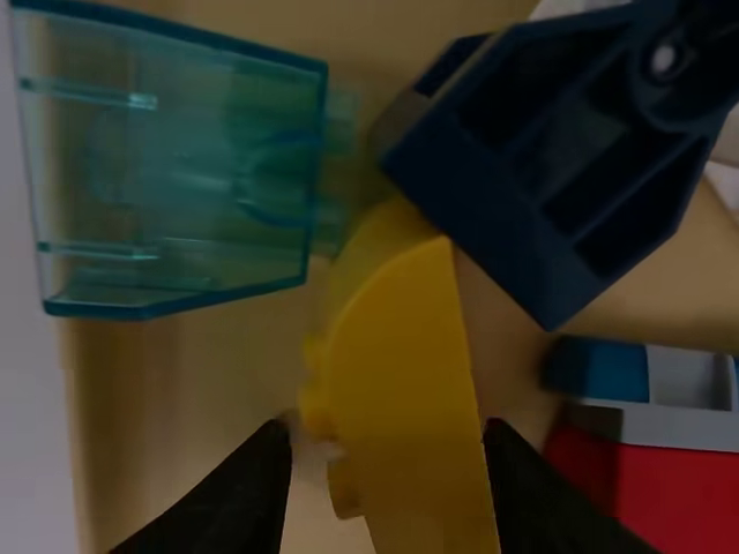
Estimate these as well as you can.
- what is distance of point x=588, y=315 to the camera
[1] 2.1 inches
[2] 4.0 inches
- 2
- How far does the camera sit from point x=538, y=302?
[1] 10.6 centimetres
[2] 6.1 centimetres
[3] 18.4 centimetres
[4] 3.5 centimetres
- 2
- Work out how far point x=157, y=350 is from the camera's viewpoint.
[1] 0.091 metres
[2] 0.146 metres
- 1
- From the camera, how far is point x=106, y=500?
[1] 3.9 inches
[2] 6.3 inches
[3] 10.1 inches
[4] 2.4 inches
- 1
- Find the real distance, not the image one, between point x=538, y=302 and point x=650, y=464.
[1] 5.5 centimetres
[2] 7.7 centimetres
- 1
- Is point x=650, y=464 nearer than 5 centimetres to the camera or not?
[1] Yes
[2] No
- 2
